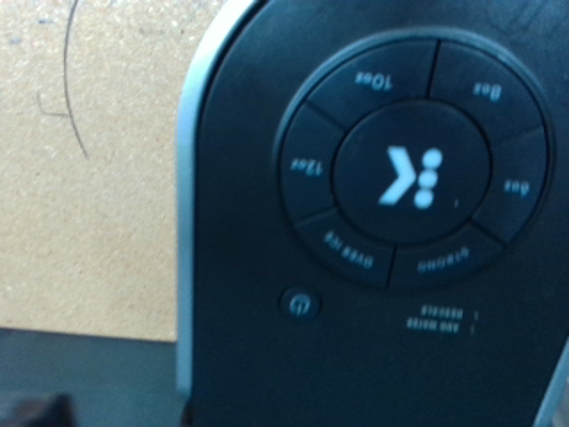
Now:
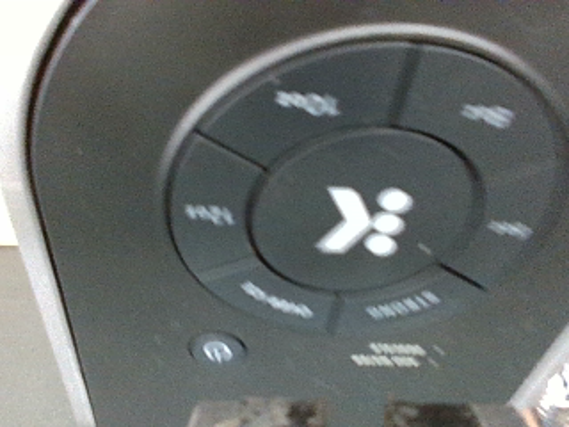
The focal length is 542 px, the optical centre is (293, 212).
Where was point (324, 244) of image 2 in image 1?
[383, 197]
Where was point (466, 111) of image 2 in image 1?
[475, 87]
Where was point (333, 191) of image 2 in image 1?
[391, 150]
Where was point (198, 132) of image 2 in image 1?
[305, 101]
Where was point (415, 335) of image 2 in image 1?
[456, 297]
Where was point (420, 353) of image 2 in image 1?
[461, 317]
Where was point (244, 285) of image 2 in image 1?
[326, 235]
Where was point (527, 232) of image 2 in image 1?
[532, 190]
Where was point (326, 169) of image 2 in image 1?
[385, 131]
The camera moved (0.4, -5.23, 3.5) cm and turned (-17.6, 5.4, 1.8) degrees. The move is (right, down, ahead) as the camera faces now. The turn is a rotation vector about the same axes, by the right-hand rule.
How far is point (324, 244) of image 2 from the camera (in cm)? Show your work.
Match in image 1: (383, 197)
Lens distortion: small
With the camera's turn undone = (383, 197) rotated by (17.6, -5.4, -1.8) degrees = (331, 22)
Parallax in y = 22 - 244 = -222 px
Pixels from centre = 22 - 212 = -190 px
Depth = (focal length × move down - pixels from centre × move ahead) / parallax = (542 × (-5.23) - (-190) × 3.5) / (-222) = (-2834.66 - (-665)) / (-222) = -2169.66 / (-222) = 9.8 cm
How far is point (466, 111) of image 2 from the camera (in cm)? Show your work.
Match in image 1: (475, 87)
Lens distortion: small
With the camera's turn undone = (475, 87) rotated by (17.6, -5.4, -1.8) degrees = (432, -107)
Parallax in y = -107 - 111 = -218 px
Pixels from centre = -107 - 212 = -319 px
Depth = (focal length × move down - pixels from centre × move ahead) / parallax = (542 × (-5.23) - (-319) × 3.5) / (-218) = (-2834.66 - (-1116.5)) / (-218) = -1718.16 / (-218) = 7.9 cm
